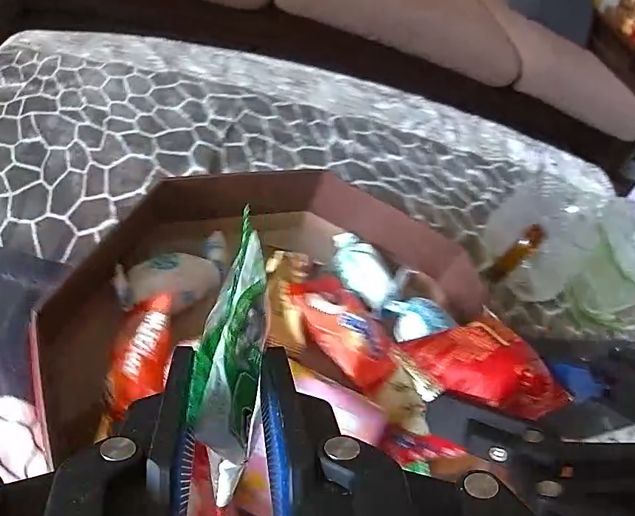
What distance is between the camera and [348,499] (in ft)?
0.233

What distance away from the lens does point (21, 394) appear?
200 mm

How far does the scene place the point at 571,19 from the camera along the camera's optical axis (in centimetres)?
124.9

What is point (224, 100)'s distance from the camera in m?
0.409

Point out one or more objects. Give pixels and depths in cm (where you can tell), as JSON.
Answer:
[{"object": "grey cobblestone-pattern cloth", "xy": [54, 126], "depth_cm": 32.0}, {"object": "brown octagonal box", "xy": [230, 193], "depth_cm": 26.9}, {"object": "brown bottle", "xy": [522, 252], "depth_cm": 32.3}, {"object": "green snack packet", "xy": [230, 340]}]

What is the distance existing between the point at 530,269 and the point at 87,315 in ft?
1.165

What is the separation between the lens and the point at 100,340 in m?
0.217

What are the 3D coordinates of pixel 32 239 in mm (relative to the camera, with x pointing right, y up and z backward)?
(-185, 12, -256)

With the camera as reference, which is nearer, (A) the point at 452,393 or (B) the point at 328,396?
(A) the point at 452,393

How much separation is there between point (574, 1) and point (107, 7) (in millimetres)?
1470

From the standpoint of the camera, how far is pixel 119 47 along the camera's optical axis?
41.3 centimetres

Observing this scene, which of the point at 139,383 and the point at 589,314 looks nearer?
the point at 139,383

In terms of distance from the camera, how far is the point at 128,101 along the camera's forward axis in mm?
366

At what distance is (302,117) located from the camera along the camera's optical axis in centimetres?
43.2

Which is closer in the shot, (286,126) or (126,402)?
(126,402)

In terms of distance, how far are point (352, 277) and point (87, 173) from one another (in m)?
0.207

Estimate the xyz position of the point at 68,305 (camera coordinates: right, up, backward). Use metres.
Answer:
(-0.119, -0.024, -0.196)

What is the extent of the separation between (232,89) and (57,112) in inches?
6.76
